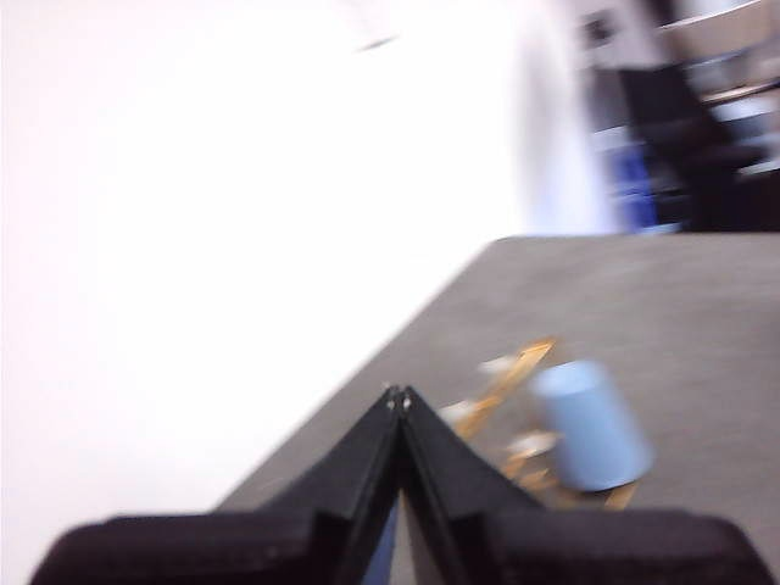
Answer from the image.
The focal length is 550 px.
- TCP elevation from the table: 0.434m
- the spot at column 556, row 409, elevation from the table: 0.129m
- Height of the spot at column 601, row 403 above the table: 0.123m
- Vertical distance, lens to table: 0.513m
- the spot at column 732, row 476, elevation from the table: 0.000m
